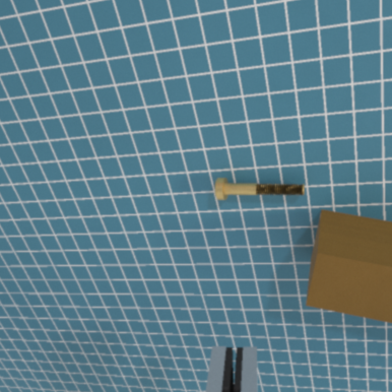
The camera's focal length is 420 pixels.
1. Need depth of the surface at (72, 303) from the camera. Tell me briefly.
It's 30.7 cm away.
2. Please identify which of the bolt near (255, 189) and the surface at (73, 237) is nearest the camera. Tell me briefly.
The bolt near (255, 189) is closer.
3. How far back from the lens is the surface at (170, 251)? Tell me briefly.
25.5 cm or so.
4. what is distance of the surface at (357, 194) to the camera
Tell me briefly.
19.9 cm.
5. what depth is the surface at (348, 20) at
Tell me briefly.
It's about 16.3 cm away.
